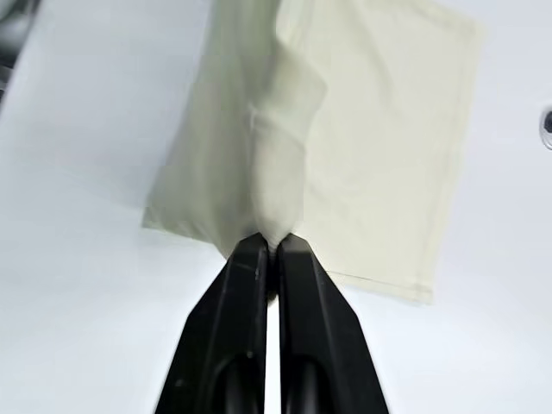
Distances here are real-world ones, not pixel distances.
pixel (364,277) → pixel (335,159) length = 110 mm
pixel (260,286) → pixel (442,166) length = 281 mm
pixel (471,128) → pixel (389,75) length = 115 mm
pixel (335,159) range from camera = 230 mm
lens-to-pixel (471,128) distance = 283 mm
